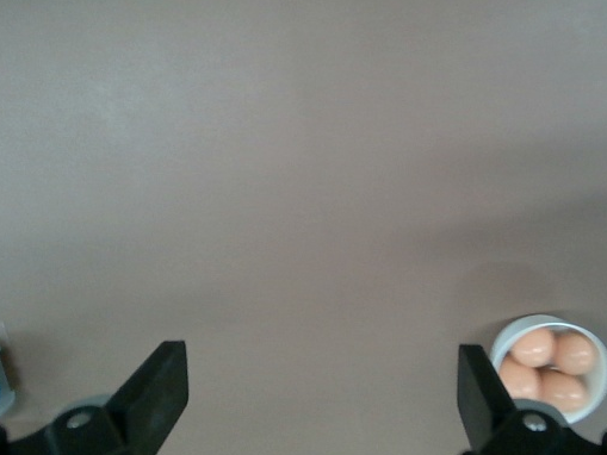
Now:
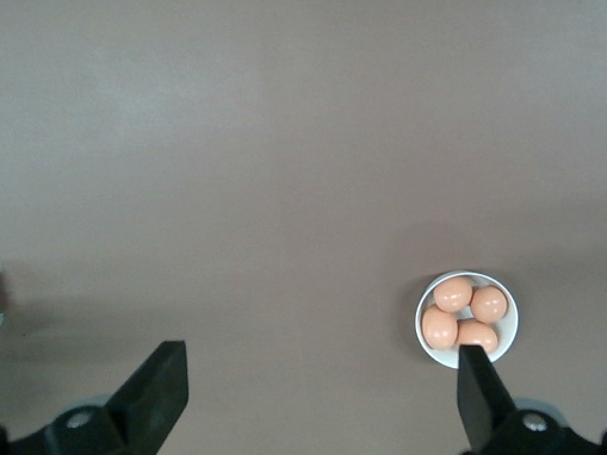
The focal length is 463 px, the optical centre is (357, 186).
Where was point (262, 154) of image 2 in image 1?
[305, 196]
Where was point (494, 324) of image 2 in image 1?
[582, 376]
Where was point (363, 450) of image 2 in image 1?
out of view
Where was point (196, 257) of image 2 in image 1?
[233, 317]
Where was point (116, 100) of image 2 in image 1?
[128, 143]
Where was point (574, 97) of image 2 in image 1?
out of view
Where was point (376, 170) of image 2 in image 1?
[437, 208]
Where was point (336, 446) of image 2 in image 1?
out of view
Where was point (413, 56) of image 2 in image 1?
[477, 75]
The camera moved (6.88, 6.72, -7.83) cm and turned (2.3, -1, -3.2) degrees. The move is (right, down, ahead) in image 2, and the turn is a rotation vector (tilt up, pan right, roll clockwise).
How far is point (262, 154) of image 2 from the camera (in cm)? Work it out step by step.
Match in image 1: (305, 196)
Lens distortion: small
With the camera's turn undone = (305, 196) rotated by (-2.3, 1, 3.2) degrees = (312, 212)
Shift in y = 212 - 154 = 58 px
Pixels from centre = 212 - 186 = 26 px
Depth = (focal length * move down - pixels from centre * move ahead) / shift = (463 * 6.72 - 26 * (-7.83)) / 58 = (3111.36 - (-203.58)) / 58 = 3314.94 / 58 = 57.2 cm
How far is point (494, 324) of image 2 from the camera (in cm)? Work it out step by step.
Match in image 1: (582, 376)
Lens distortion: small
With the camera's turn undone = (582, 376) rotated by (-2.3, 1, 3.2) degrees = (584, 413)
Shift in x = 584 - 494 = 90 px
Pixels from centre = 584 - 357 = 227 px
Depth = (focal length * move right - pixels from centre * move ahead) / shift = (463 * 6.88 - 227 * (-7.83)) / 90 = (3185.44 - (-1777.41)) / 90 = 4962.85 / 90 = 55.1 cm
